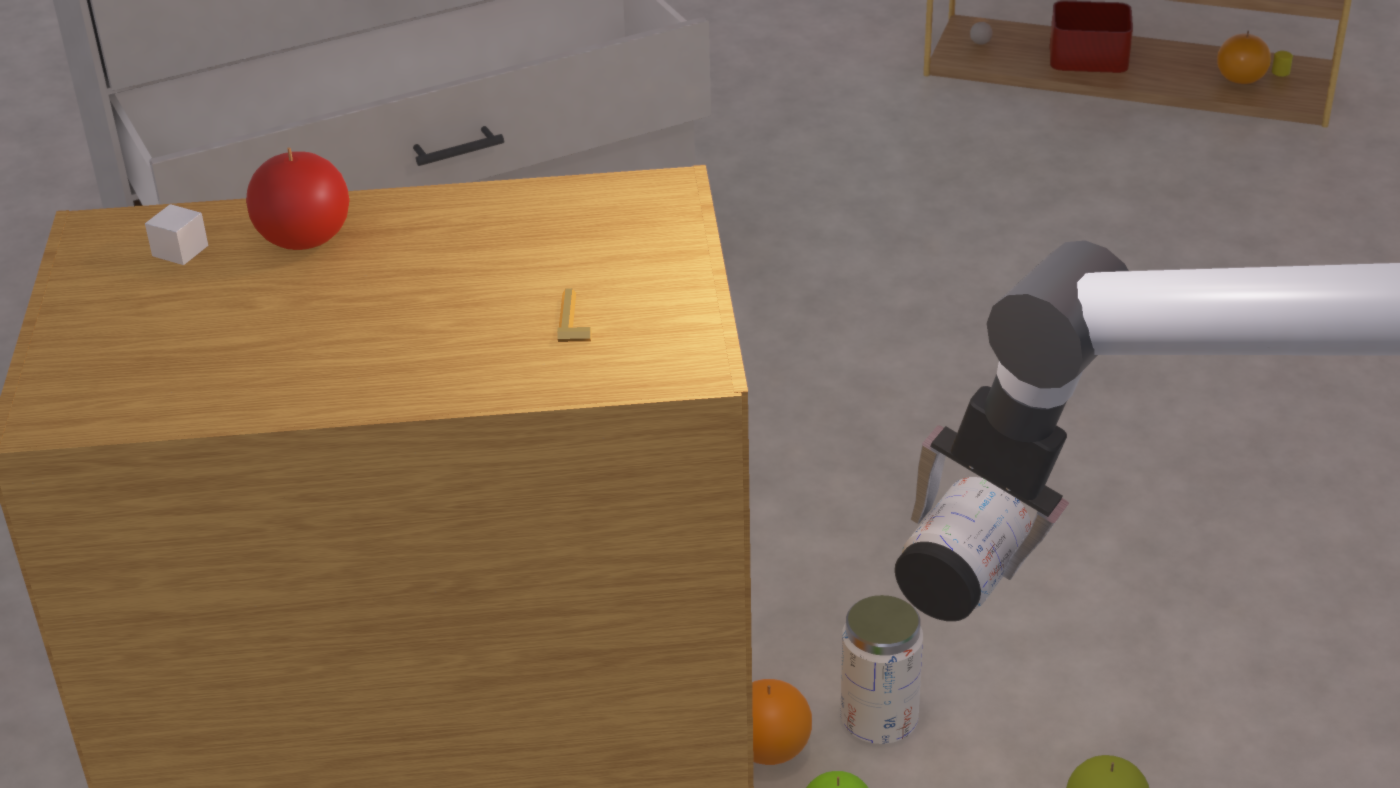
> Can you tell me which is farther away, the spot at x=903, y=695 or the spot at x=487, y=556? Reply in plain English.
The spot at x=903, y=695 is further away.
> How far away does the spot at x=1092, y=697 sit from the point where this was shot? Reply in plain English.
About 2.03 m from the camera.
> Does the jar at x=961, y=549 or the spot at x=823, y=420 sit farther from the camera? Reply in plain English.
The spot at x=823, y=420, by depth.
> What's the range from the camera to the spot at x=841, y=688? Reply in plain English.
Around 1.98 m.
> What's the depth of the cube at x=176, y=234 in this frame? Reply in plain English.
The cube at x=176, y=234 sits about 1.47 m away.
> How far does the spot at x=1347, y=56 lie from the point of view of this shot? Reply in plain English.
The depth is 3.08 m.
